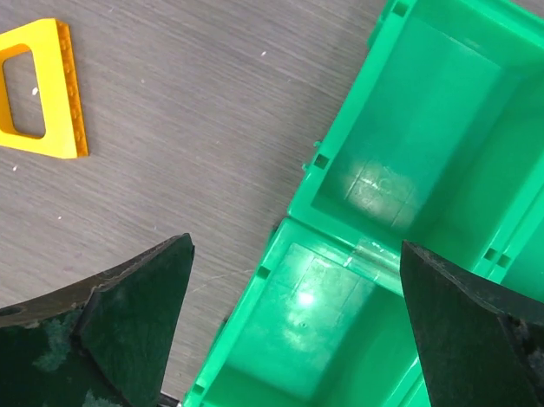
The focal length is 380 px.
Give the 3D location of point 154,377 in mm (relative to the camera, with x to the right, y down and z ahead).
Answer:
(-36, 54, 119)

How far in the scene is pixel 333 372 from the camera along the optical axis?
30.7 cm

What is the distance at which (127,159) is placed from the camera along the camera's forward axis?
29.7cm

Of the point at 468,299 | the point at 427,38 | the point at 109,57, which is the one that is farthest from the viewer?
the point at 109,57

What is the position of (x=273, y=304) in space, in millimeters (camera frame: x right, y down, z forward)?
(2, 82, 306)

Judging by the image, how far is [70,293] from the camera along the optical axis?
0.094 metres

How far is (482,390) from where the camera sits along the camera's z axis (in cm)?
7.9

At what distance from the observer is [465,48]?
0.259 m

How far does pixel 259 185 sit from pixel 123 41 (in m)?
0.145

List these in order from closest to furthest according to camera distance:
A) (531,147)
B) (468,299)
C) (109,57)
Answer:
(468,299)
(531,147)
(109,57)

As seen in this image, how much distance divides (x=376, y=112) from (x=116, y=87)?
19.4cm

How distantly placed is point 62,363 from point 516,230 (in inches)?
8.65

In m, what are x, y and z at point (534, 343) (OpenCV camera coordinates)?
(0.046, 0.024, 0.061)

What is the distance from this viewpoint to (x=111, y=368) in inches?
3.64

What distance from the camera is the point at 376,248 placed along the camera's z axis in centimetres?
21.1

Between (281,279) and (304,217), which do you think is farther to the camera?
(281,279)

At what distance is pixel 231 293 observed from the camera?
1.014 ft

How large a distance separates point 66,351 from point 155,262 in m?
0.046

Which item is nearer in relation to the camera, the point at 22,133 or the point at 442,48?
the point at 442,48

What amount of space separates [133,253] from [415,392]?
23.1cm

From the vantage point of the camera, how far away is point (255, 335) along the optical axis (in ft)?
1.023

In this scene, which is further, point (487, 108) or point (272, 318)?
point (272, 318)

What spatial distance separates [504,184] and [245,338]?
0.740 feet
